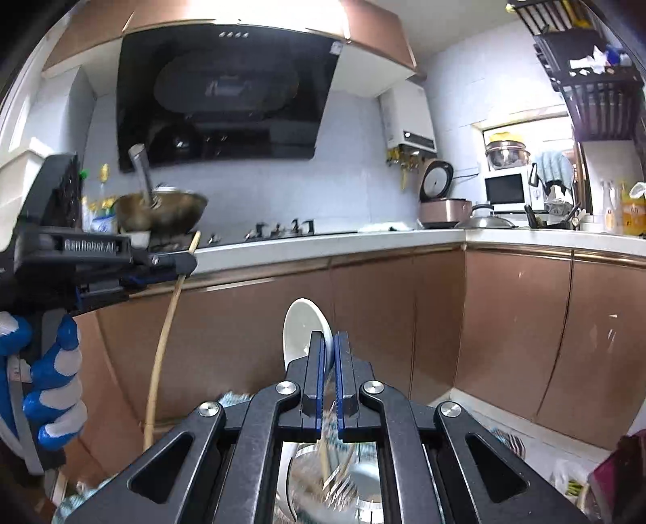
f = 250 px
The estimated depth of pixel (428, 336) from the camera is 82 cm.
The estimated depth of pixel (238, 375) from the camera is 52 cm.
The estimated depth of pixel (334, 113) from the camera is 116 cm.
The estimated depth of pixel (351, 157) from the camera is 123 cm.
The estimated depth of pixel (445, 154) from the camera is 138 cm.
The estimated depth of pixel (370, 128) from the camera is 126 cm.
